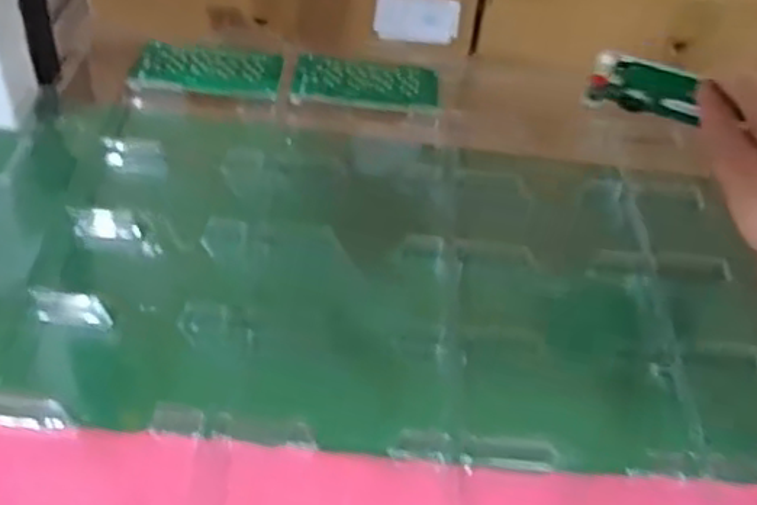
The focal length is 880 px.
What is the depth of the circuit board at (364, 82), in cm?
64.6
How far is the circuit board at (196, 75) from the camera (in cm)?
64.8
